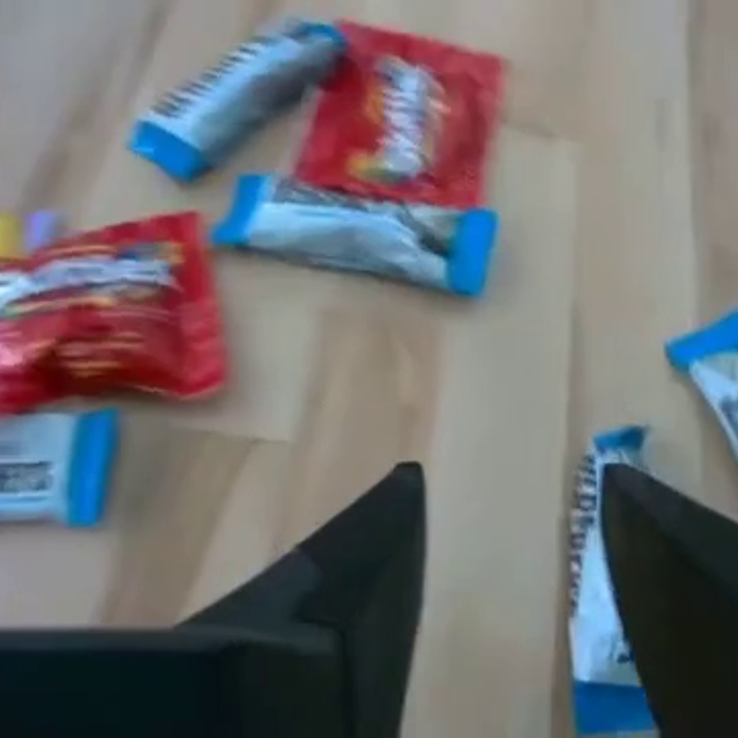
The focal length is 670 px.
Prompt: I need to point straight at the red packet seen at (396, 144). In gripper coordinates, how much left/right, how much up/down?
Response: You'd move 3.2cm to the left and 5.2cm up.

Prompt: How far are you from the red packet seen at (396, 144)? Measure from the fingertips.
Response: 17.5cm from the fingertips.

